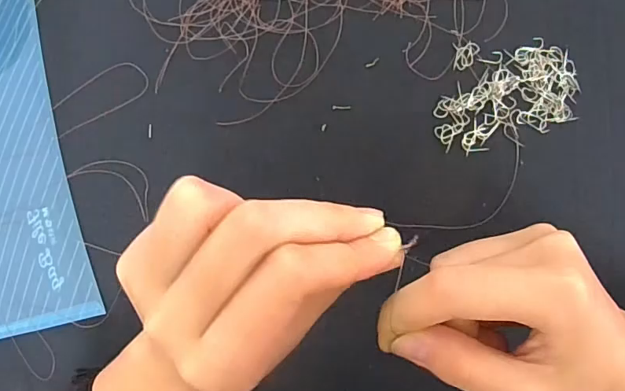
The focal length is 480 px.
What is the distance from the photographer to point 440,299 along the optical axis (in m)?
0.145

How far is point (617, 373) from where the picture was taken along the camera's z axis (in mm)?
159

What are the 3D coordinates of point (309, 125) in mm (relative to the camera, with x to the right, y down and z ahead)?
(-2, -38, 263)

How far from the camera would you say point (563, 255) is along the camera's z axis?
0.496 feet

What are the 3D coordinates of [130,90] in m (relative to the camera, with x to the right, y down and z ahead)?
(-0.111, -0.064, 0.273)

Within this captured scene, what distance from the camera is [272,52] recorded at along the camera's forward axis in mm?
258

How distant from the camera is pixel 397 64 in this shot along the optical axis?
0.836 feet

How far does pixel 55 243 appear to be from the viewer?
0.932 ft

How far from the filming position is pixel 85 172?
0.914 ft

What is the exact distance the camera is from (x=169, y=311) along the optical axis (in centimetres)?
13.8

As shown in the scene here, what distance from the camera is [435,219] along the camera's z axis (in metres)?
0.259

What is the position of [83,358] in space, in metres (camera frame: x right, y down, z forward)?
(-0.155, 0.111, 0.286)
